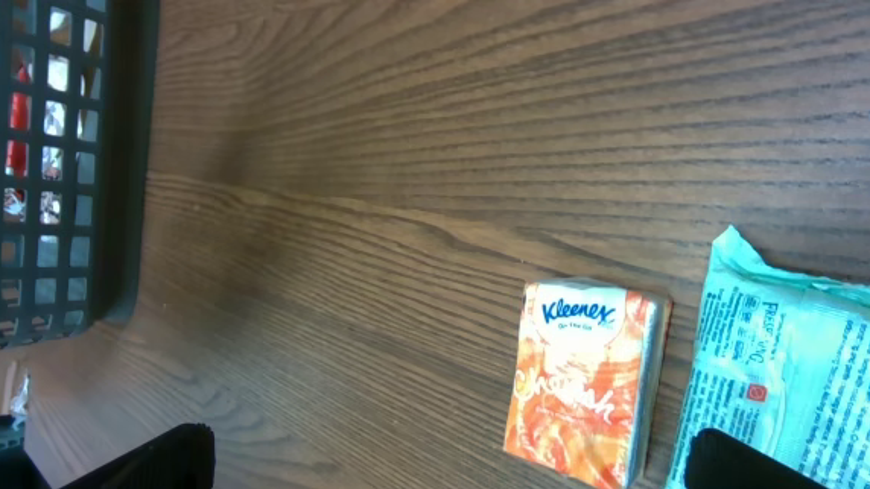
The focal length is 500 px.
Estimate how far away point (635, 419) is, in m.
0.173
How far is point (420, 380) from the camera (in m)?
0.264
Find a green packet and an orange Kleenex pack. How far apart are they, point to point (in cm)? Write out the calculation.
Green packet: at (817, 381), depth ≈ 14.1 cm
Orange Kleenex pack: at (595, 324), depth ≈ 17.9 cm
Gap in the image plane ≈ 5.5 cm
Depth gap = 17.9 − 14.1 = 3.8 cm
Distance = √(gap in the image plane² + depth gap²) = √(5.5² + 3.8²) = 6.7 cm
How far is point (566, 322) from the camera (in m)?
0.186
